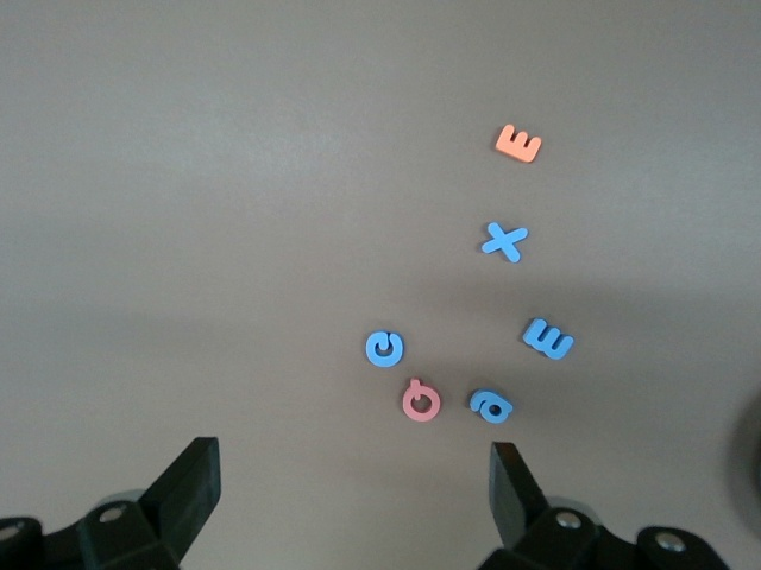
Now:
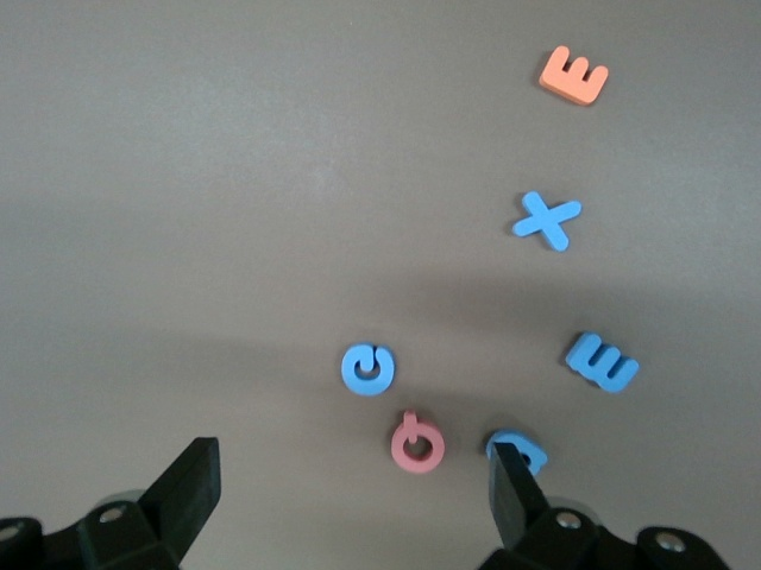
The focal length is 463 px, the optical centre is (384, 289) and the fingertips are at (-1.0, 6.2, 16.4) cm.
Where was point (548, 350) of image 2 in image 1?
[510, 331]
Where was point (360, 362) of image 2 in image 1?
[379, 344]
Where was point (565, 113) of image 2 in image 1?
[513, 168]
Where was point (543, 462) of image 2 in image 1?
[510, 411]
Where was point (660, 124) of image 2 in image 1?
[580, 174]
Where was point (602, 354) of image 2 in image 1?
[547, 333]
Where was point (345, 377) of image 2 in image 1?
[368, 354]
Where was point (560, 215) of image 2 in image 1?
[514, 237]
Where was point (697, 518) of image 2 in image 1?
[624, 448]
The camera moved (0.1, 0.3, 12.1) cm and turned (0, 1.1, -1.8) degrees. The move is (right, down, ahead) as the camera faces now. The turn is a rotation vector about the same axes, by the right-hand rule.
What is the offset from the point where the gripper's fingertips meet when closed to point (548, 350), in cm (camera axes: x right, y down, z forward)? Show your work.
In image 1: (510, 331)
Lens distortion: small
Without the rotation = (510, 331) rotated by (0, -1.1, 1.8) degrees = (499, 335)
Disparity in x = 499 - 548 = -49 px
Pixels from centre = 499 - 384 = 115 px
Depth = (focal length × move right - pixels from centre × move ahead) / disparity = (463 × 0.1 - 115 × 12.1) / (-49) = (46.3 - 1391.5) / (-49) = -1345.2 / (-49) = 27.5 cm
Right of the camera = (x - centre x) × depth / focal length = (548 - 384) × 27.5 / 463 = 9.7 cm
Down from the camera = (y - centre y) × depth / focal length = (350 - 289) × 27.5 / 463 = 3.6 cm
Offset = (right, down, depth) - fingertips = (9.7, 3.6, 27.5) - (-1.0, 6.2, 16.4) = (10.7, -2.6, 11.1) cm
Would the fingertips close on that exact spot? no
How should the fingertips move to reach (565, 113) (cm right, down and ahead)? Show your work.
In image 1: (513, 168)
Lens distortion: small
Without the rotation = (513, 168) rotated by (0, -1.1, 1.8) degrees = (507, 173)
Disparity in y = 173 - 113 = 60 px
Pixels from centre = 173 - 289 = -116 px
Depth = (focal length × move down - pixels from centre × move ahead) / disparity = (463 × 0.3 - (-116) × 12.1) / 60 = (138.9 - (-1403.6)) / 60 = 1542.5 / 60 = 25.7 cm
Right of the camera ≈ 10.2 cm
Down from the camera ≈ -9.9 cm
Offset = (right, down, depth) - fingertips = (10.2, -9.9, 25.7) - (-1.0, 6.2, 16.4) = (11.2, -16.1, 9.3) cm
Would the fingertips close on that exact spot? no
